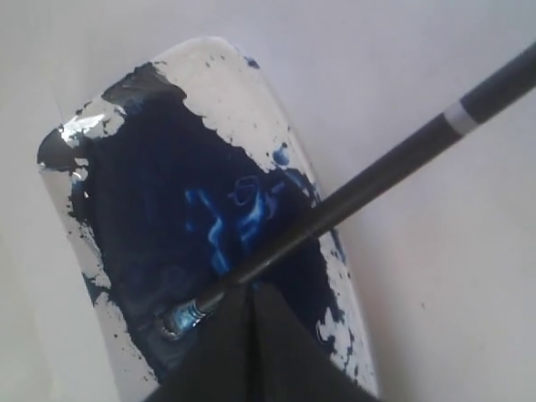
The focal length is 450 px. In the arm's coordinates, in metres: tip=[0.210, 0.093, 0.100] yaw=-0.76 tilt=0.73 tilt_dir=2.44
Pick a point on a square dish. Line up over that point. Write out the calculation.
Square dish: at (226, 82)
Going straight down, the gripper lands at: (396, 220)
Gap right in the picture ≈ -0.087 m
Gap up in the picture ≈ 0.047 m
Picture right, in the arm's axes = (cos(yaw), sin(yaw)) = (cos(-0.76), sin(-0.76)) = (0.725, -0.689)
Picture up, in the arm's axes = (-sin(yaw), cos(yaw)) = (0.689, 0.725)
Move = gap right × picture right + gap up × picture up = -0.087 × (0.725, -0.689) + 0.047 × (0.689, 0.725) = (-0.031, 0.094) m
Target = tip + move = (0.210, 0.093) + (-0.031, 0.094) = (0.179, 0.187) m
Length of the move = √((-0.031)² + 0.094²) = 0.099 m
Lined up before moving (within 0.02 m)? 0.099 ≥ 0.02, so no
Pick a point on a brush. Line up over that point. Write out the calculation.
Brush: at (363, 187)
Going straight down, the gripper lands at: (396, 220)
Gap right in the picture ≈ -0.010 m
Gap up in the picture ≈ 0.016 m
Picture right, in the arm's axes = (cos(yaw), sin(yaw)) = (cos(-0.76), sin(-0.76)) = (0.725, -0.689)
Picture up, in the arm's axes = (-sin(yaw), cos(yaw)) = (0.689, 0.725)
Move = gap right × picture right + gap up × picture up = -0.010 × (0.725, -0.689) + 0.016 × (0.689, 0.725) = (0.004, 0.018) m
Target = tip + move = (0.210, 0.093) + (0.004, 0.018) = (0.214, 0.111) m
Length of the move = √(0.004² + 0.018²) = 0.018 m
Lined up before moving (within 0.02 m)? 0.018 < 0.02, so yes
